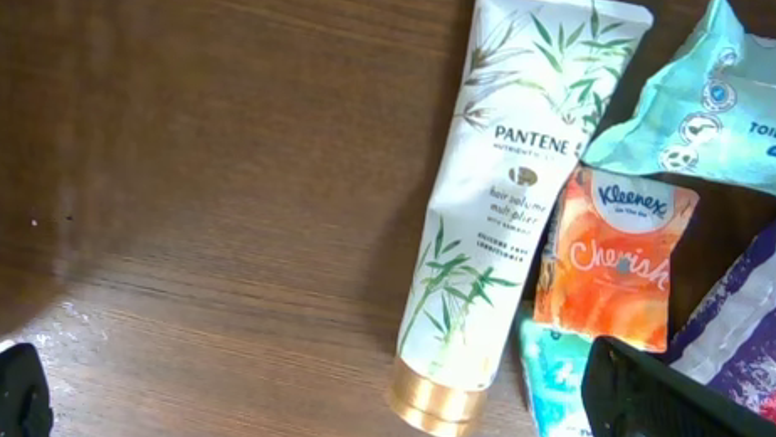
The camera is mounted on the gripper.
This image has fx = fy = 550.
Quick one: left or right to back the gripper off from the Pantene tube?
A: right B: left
B

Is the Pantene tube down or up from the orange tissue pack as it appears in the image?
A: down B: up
B

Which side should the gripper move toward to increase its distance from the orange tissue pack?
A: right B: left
B

